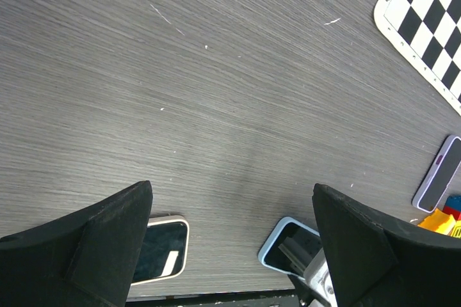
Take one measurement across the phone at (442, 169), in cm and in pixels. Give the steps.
Actual size ≈ 15.3 cm
Opposite edges: (420, 209), (460, 138)
Size in pixels = sqrt((460 - 420)^2 + (209 - 138)^2) = 81 px
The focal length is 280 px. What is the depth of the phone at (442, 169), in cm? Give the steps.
Depth = focal length * actual size / size in pixels = 280 * 15.3 / 81 = 52.9 cm
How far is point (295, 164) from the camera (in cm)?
36.3
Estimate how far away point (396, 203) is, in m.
0.505
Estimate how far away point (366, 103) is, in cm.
38.8
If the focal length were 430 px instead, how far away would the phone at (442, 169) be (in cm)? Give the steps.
Depth = focal length * actual size / size in pixels = 430 * 15.3 / 81 = 81.2 cm
